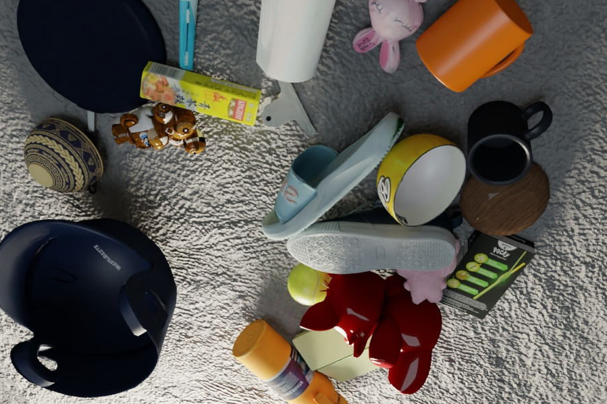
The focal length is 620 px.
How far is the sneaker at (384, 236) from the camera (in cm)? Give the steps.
Edge pixels: (286, 245), (455, 236)
Actual span across the view ≈ 22.9 cm
Apparent span = sqrt((455 - 286)^2 + (245 - 236)^2) = 169 px
Distance from the camera = focal length * actual span / apparent span = 620 * 22.9 / 169 = 84.0 cm
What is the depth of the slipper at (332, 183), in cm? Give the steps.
Edge pixels: (268, 237), (403, 122)
Actual span across the view ≈ 22.5 cm
Apparent span = sqrt((403 - 268)^2 + (237 - 122)^2) = 177 px
Distance from the camera = focal length * actual span / apparent span = 620 * 22.5 / 177 = 78.8 cm
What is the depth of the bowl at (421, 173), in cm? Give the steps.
Edge pixels: (422, 133), (422, 224)
Actual span across the view ≈ 11.4 cm
Apparent span = 224 - 133 = 91 px
Distance from the camera = focal length * actual span / apparent span = 620 * 11.4 / 91 = 77.7 cm
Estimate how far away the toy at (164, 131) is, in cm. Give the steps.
Edge pixels: (111, 129), (205, 138)
Actual span across the view ≈ 12.4 cm
Apparent span = sqrt((205 - 111)^2 + (138 - 129)^2) = 94 px
Distance from the camera = focal length * actual span / apparent span = 620 * 12.4 / 94 = 81.8 cm
